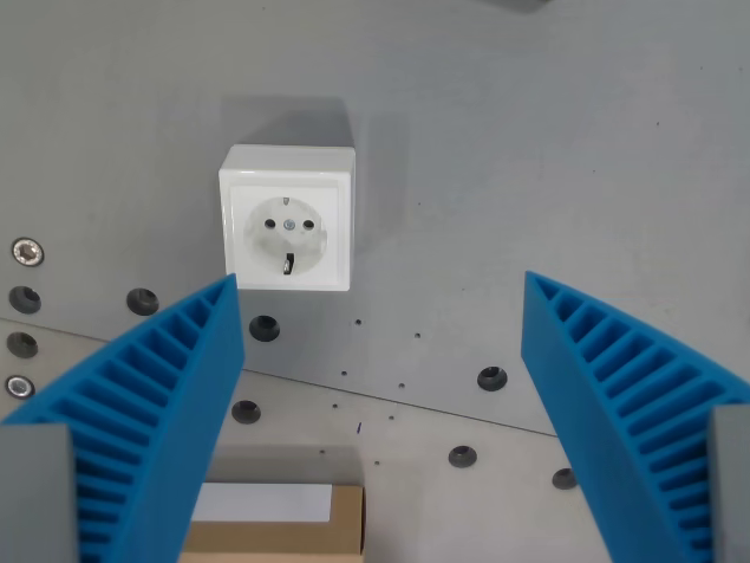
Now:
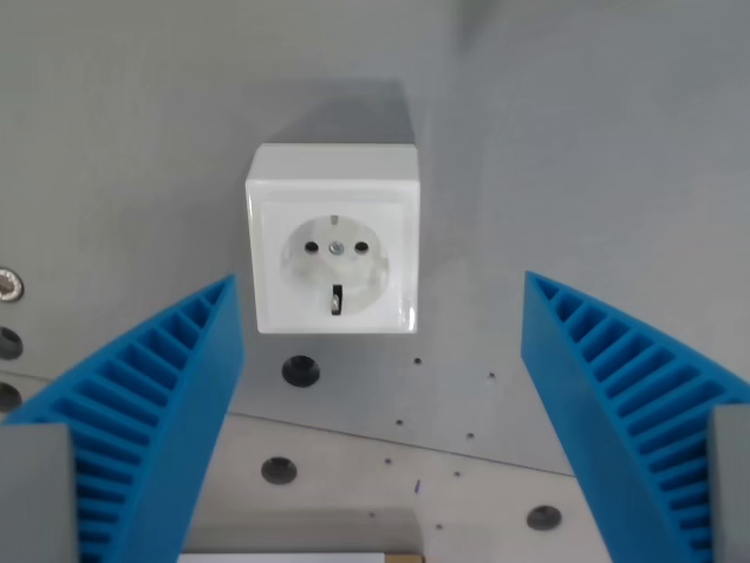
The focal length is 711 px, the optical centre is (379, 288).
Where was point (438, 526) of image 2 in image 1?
[376, 462]
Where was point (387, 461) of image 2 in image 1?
[335, 406]
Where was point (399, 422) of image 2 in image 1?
[344, 373]
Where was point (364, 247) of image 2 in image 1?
[310, 224]
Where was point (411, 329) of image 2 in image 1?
[346, 288]
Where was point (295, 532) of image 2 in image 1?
[259, 466]
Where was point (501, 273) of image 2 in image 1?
[422, 251]
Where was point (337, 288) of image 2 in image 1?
[289, 255]
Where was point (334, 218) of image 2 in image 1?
[286, 199]
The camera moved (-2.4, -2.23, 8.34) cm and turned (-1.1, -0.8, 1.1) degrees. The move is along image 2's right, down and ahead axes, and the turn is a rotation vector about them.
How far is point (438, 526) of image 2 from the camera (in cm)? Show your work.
Match in image 1: (376, 462)
Lens distortion: small
With the camera's turn undone = (376, 462) rotated by (1.1, 0.8, -1.1) degrees = (389, 448)
Disparity in y = 448 - 526 = -78 px
Pixels from centre = 448 - 288 = 160 px
Depth = (focal length × move down - pixels from centre × move ahead) / disparity = (711 × (-2.23) - 160 × 8.34) / (-78) = (-1585.53 - 1334.4) / (-78) = -2919.93 / (-78) = 37.4 cm
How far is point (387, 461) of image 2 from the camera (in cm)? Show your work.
Match in image 1: (335, 406)
Lens distortion: small
With the camera's turn undone = (335, 406) rotated by (1.1, 0.8, -1.1) degrees = (347, 393)
Disparity in y = 393 - 461 = -68 px
Pixels from centre = 393 - 288 = 105 px
Depth = (focal length × move down - pixels from centre × move ahead) / disparity = (711 × (-2.23) - 105 × 8.34) / (-68) = (-1585.53 - 875.7) / (-68) = -2461.23 / (-68) = 36.2 cm
